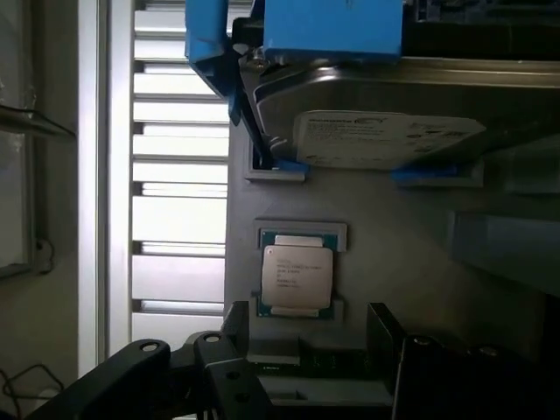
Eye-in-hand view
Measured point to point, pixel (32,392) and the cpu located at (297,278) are 132 centimeters apart.
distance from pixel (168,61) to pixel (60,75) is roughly 102 centimeters
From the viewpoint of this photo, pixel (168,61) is 22 centimeters away.
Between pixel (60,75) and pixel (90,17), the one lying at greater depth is pixel (60,75).
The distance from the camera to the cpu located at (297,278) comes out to 21 centimeters.
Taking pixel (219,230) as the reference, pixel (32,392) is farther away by 88 centimeters.
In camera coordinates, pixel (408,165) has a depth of 19 centimeters.
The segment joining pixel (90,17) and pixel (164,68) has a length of 6 centimeters.
